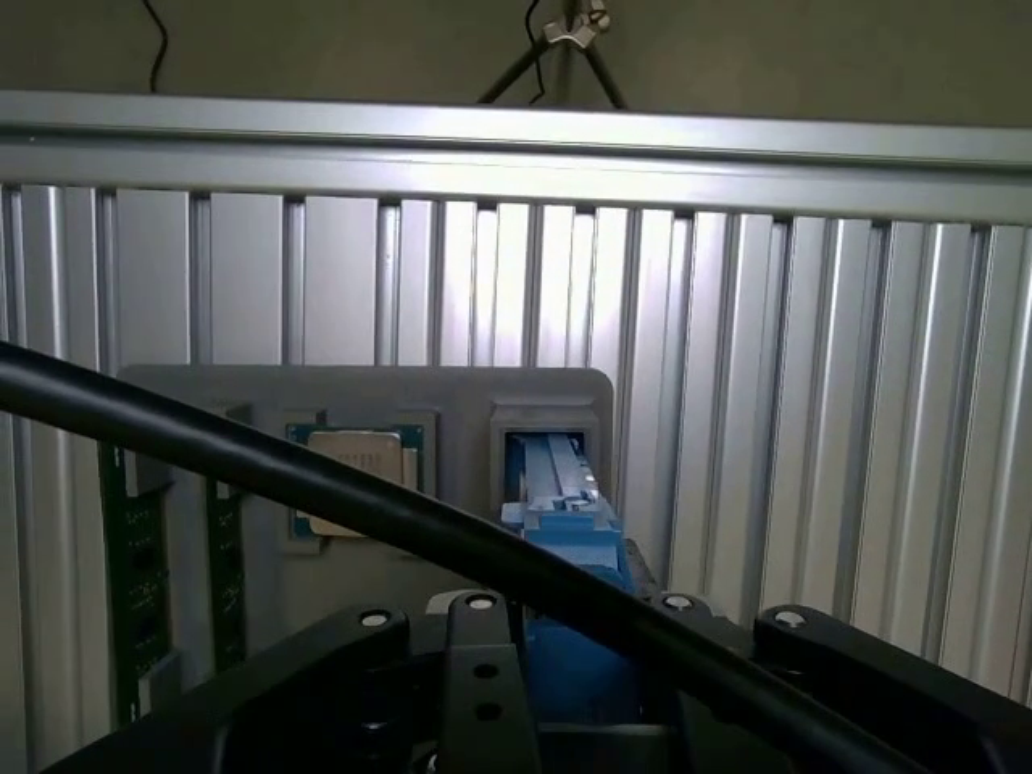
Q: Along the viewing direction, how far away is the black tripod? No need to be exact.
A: about 68 cm
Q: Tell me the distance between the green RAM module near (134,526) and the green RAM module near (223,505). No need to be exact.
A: about 4 cm
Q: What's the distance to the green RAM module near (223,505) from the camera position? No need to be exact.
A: about 25 cm
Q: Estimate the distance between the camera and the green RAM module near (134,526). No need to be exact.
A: about 25 cm
